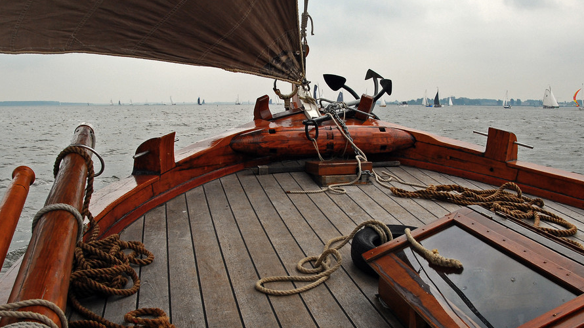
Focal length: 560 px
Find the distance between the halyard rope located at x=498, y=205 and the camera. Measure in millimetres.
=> Approximately 3107 millimetres.
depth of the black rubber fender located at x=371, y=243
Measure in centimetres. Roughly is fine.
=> Approximately 236 centimetres.
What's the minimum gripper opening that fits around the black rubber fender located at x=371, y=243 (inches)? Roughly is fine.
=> Approximately 11 inches.
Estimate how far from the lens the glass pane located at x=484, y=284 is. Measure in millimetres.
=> Approximately 1738 millimetres.
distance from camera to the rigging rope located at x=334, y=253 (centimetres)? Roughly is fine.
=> Approximately 251 centimetres.
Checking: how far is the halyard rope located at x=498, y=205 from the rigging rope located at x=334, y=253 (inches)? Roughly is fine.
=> Approximately 44 inches.
